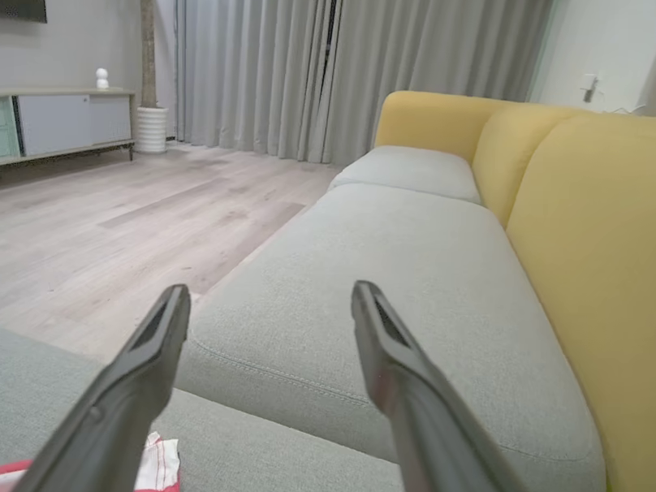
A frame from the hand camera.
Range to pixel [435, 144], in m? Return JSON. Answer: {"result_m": 2.541}
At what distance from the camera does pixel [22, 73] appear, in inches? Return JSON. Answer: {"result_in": 85.4}
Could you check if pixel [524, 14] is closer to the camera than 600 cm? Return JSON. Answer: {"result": true}
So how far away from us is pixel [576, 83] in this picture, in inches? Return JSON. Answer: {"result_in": 82.3}
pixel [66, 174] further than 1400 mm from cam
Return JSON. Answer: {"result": true}
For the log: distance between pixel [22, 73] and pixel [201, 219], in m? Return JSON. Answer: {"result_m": 1.545}
